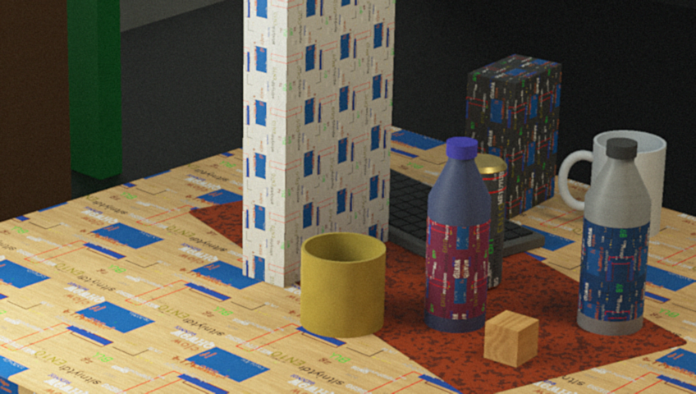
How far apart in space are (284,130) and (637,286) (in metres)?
0.381

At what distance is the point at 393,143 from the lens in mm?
2634

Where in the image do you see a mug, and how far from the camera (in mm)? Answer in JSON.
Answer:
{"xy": [342, 285], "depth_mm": 2050}

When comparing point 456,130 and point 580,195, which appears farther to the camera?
point 456,130

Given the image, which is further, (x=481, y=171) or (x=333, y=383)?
(x=481, y=171)

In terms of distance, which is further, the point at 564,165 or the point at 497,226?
the point at 564,165

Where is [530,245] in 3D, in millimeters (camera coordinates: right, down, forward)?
(196, 53, 2297)

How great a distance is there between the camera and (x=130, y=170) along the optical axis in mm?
4564

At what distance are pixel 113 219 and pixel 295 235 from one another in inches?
10.83

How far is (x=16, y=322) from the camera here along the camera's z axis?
82.24 inches

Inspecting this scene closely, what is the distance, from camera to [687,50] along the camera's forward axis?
218.21 inches

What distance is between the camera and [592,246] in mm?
2069

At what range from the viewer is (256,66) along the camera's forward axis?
6.984 feet

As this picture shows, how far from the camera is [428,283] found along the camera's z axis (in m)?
2.087

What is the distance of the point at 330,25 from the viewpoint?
84.48 inches

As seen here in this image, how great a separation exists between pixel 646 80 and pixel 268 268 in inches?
126.49

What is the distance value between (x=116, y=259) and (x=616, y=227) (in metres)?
0.541

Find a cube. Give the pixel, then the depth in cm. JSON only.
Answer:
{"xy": [511, 338], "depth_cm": 200.8}

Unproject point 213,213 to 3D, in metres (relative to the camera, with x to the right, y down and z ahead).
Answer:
(-0.150, 0.018, 2.388)
